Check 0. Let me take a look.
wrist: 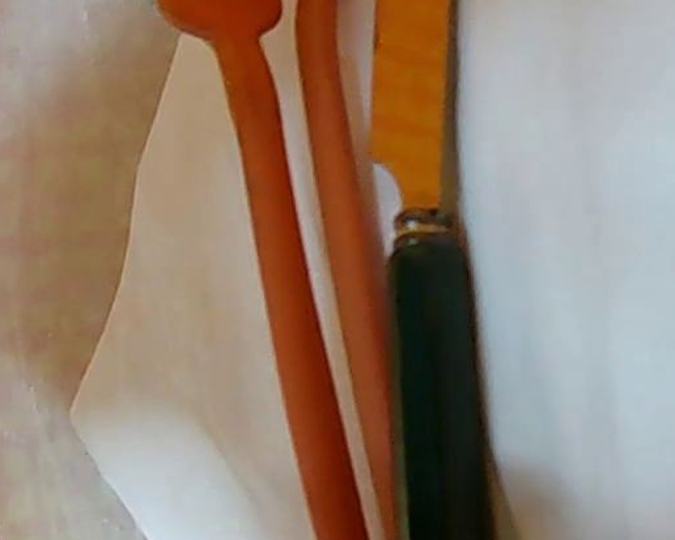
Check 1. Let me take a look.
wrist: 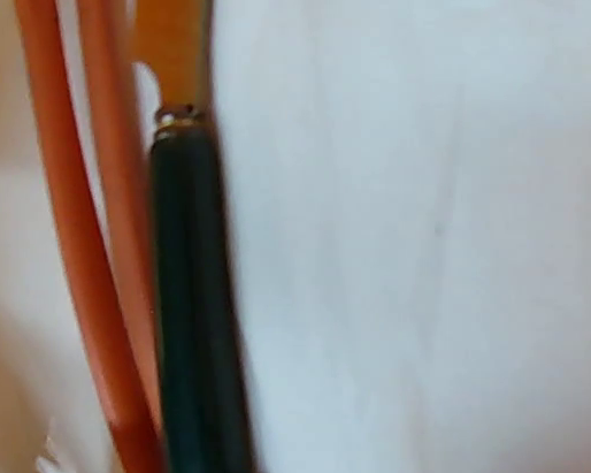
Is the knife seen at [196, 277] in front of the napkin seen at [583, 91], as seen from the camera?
no
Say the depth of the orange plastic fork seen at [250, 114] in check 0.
13.3 cm
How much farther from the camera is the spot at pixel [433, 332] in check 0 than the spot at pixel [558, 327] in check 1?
3.2 cm
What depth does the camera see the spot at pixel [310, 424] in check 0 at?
12.6 cm
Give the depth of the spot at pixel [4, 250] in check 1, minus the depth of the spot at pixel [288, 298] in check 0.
4.6 cm
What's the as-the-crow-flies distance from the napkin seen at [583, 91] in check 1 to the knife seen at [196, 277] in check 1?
6.0 cm
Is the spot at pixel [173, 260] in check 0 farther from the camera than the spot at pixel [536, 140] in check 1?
yes
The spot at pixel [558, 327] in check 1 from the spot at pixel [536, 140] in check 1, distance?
1.9 cm
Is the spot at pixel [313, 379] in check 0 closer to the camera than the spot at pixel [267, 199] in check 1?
no
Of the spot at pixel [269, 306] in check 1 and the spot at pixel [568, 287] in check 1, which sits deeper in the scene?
the spot at pixel [269, 306] in check 1
